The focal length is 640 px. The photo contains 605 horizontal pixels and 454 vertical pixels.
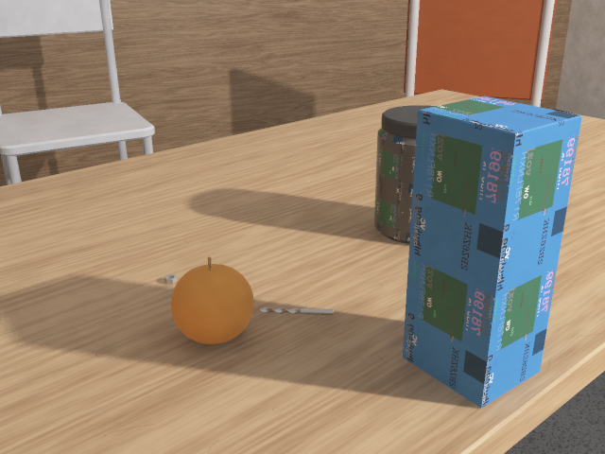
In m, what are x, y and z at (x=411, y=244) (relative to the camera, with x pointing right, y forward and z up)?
(0.074, 0.437, -0.012)

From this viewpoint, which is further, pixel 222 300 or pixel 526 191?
pixel 222 300

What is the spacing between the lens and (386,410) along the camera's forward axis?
422 millimetres

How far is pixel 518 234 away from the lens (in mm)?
383

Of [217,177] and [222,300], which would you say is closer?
[222,300]

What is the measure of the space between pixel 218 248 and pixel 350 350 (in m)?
0.219

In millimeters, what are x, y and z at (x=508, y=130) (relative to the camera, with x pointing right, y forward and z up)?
(113, 354, 53)

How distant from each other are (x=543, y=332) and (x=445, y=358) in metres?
0.070

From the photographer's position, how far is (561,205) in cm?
40.3

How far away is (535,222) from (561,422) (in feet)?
3.830

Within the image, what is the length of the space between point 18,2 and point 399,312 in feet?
6.236

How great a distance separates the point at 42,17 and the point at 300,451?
2003mm

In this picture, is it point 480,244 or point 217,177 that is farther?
point 217,177

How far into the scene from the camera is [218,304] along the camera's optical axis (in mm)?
465

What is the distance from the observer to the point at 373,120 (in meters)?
1.125

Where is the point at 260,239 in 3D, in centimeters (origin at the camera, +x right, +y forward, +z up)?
(-4.4, 67.1, -1.3)

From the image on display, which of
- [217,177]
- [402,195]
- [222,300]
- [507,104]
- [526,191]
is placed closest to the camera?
[526,191]

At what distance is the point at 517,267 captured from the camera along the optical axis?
15.52 inches

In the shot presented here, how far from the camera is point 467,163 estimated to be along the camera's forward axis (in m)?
0.381

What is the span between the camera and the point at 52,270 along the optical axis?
613 millimetres

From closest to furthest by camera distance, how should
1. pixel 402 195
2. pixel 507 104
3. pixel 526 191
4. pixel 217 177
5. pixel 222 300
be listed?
pixel 526 191
pixel 507 104
pixel 222 300
pixel 402 195
pixel 217 177

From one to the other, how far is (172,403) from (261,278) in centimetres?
18.3

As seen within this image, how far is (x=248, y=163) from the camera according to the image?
0.910 metres
